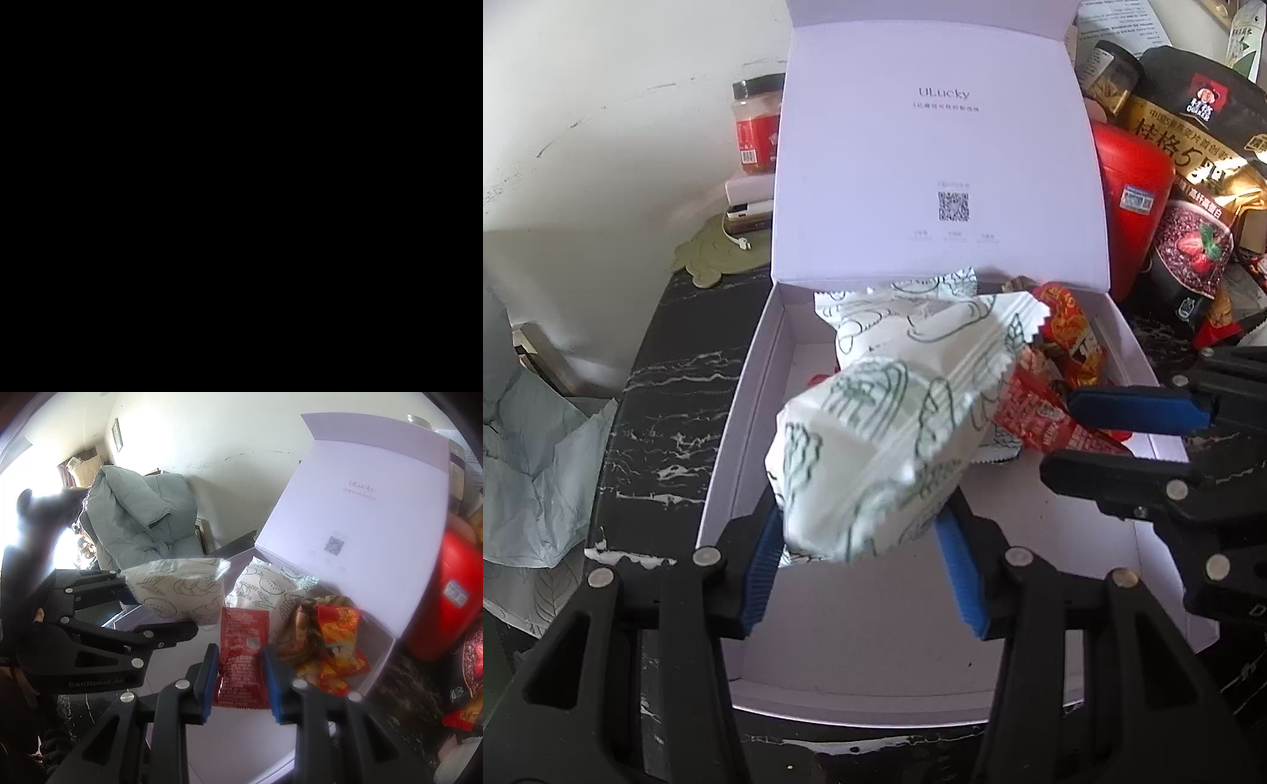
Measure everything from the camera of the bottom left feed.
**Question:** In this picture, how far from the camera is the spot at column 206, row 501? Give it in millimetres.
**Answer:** 715 mm

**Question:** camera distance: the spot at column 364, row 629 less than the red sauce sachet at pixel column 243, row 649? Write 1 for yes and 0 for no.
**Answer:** 0

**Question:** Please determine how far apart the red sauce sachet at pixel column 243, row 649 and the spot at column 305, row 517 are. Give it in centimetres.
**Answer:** 18.0 cm

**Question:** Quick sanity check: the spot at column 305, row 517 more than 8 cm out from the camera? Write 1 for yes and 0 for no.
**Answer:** 1

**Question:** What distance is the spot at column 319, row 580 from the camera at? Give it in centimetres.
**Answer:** 19.0 cm

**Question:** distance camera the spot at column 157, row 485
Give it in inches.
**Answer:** 25.7 in

